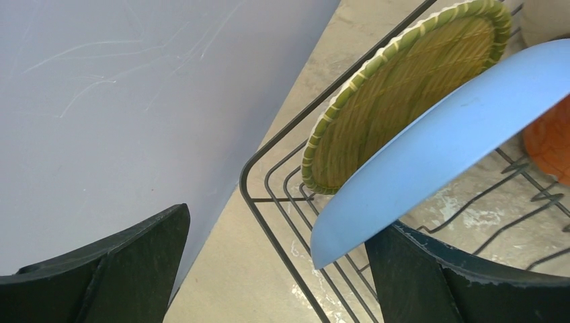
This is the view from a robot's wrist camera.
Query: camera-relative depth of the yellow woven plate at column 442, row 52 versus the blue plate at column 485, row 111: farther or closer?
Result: farther
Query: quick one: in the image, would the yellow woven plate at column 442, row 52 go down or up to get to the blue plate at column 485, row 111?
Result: down
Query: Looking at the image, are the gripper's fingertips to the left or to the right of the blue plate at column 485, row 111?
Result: left
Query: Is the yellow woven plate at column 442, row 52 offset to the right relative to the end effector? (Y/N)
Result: Y
